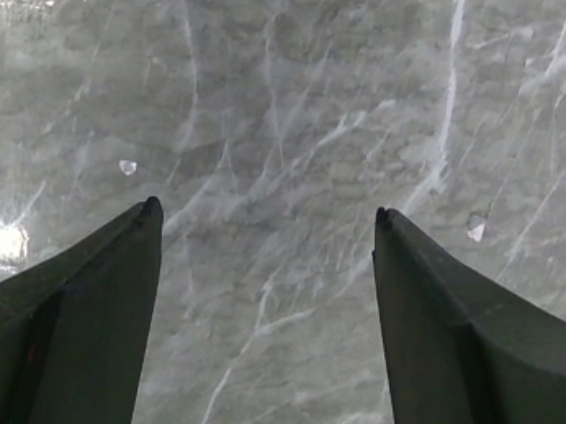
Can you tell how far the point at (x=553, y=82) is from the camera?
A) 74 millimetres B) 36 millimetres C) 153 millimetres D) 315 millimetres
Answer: D)
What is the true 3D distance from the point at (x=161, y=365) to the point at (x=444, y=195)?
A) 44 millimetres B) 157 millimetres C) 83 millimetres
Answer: B)
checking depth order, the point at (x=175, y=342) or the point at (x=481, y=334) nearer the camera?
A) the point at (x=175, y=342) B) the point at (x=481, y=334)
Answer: B)
